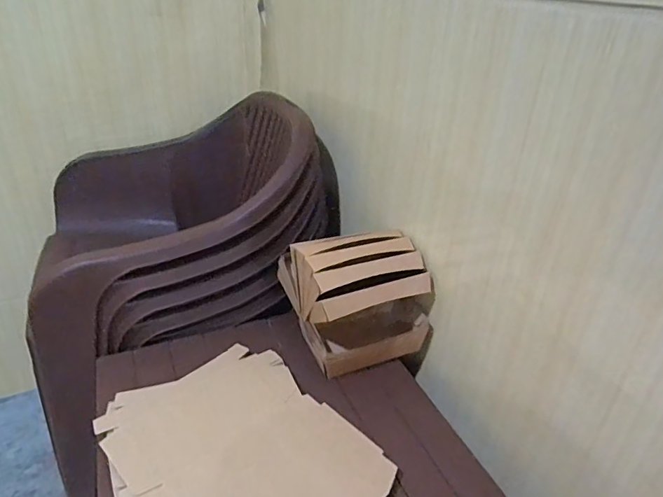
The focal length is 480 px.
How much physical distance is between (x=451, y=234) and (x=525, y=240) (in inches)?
5.31

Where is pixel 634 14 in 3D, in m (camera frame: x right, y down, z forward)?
(0.264, -0.204, 0.418)

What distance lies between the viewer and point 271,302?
0.86 meters

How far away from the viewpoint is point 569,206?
1.665 ft

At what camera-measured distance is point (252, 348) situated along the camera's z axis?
796 millimetres

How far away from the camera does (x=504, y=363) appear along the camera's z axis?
2.089 feet

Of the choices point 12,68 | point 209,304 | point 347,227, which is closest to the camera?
point 209,304

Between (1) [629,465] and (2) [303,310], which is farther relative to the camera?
(2) [303,310]

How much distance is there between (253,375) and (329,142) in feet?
1.75

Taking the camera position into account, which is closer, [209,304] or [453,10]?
[453,10]

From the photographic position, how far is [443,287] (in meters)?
0.73

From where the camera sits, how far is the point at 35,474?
122.7 cm

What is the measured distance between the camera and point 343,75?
923mm

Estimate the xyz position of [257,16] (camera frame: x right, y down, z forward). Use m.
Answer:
(-0.189, -0.594, 1.226)

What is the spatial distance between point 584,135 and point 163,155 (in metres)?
0.97

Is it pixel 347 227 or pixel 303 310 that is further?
pixel 347 227

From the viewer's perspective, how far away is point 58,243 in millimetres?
1130

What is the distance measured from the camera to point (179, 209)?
120.3cm

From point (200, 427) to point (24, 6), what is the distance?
3.409ft

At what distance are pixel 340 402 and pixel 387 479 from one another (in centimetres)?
14.1

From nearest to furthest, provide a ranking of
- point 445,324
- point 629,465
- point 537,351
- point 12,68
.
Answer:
1. point 629,465
2. point 537,351
3. point 445,324
4. point 12,68

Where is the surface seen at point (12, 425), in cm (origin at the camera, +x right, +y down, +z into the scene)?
(-88.6, 49.3, 133.0)

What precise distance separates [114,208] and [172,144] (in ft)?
0.69
